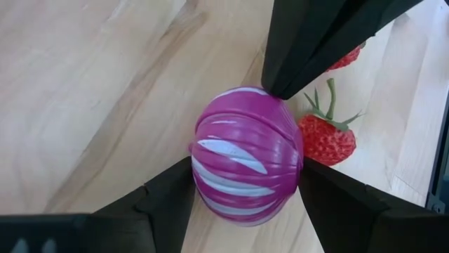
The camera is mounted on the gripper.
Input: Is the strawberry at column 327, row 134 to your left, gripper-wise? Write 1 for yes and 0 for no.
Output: 0
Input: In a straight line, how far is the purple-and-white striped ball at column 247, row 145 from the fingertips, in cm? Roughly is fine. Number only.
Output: 4
